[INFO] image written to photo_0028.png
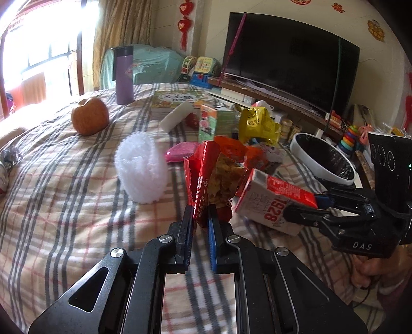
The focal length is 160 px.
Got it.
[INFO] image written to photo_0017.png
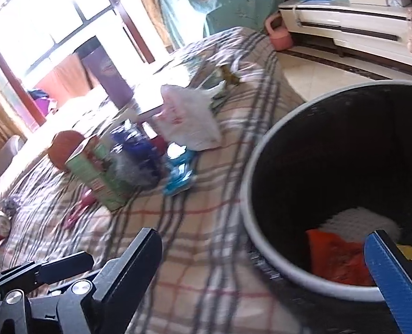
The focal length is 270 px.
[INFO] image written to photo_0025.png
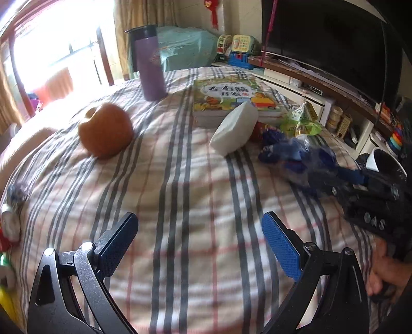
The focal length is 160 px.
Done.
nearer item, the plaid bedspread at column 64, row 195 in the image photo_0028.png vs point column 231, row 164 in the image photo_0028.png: point column 231, row 164 in the image photo_0028.png
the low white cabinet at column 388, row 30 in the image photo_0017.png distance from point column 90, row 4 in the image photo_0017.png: 387 cm
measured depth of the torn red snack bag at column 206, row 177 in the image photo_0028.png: 11 cm
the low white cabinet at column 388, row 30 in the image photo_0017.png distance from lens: 83 cm
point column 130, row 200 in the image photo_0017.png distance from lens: 32 cm
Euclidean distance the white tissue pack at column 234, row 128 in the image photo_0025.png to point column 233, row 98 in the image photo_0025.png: 14 cm
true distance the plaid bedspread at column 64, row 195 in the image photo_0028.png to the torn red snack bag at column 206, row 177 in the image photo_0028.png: 20 cm
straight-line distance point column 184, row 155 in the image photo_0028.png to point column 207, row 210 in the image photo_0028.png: 14 cm
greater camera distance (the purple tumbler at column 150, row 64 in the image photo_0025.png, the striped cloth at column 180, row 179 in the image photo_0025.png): the purple tumbler
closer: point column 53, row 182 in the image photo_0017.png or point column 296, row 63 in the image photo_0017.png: point column 53, row 182 in the image photo_0017.png
